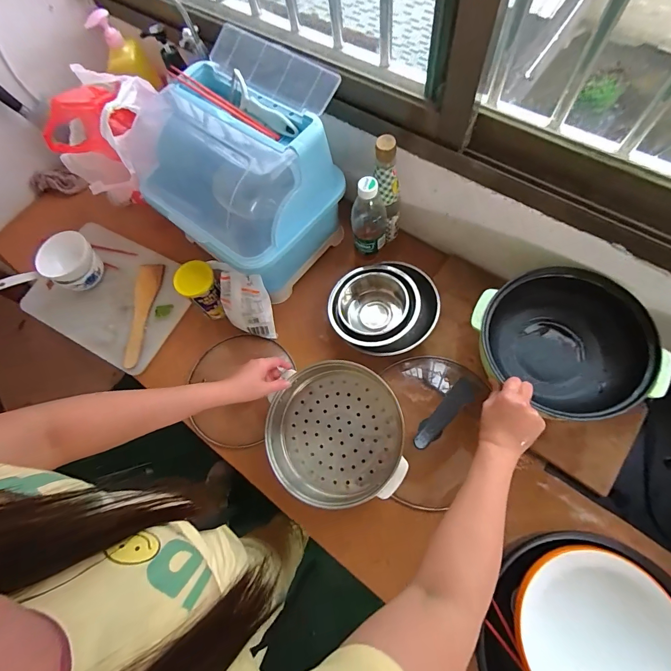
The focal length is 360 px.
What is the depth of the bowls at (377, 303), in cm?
71.3
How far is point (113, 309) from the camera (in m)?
0.81
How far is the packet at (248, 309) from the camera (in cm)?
70.5
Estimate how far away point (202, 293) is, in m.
0.69
